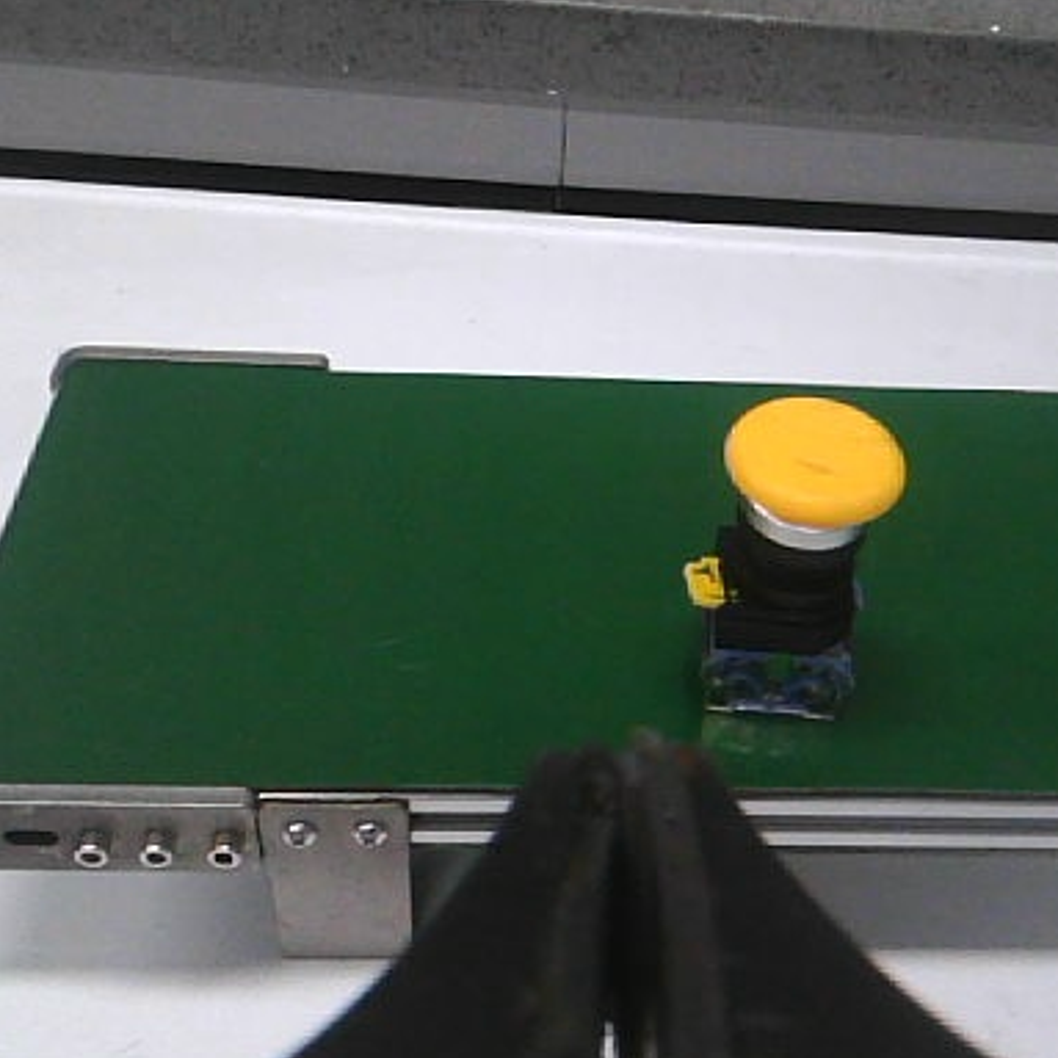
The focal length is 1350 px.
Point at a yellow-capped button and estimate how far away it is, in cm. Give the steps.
Position in the image: (813, 462)
Edge pixels: (727, 462), (907, 462)
Apparent size = 907 - 727 = 180 px
Physical size ≈ 3.9 cm
Depth = focal length × physical size / apparent size = 1350 × 3.9 / 180 = 29.2 cm
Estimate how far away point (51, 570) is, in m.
0.344
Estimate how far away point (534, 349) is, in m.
0.533
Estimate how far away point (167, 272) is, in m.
0.546
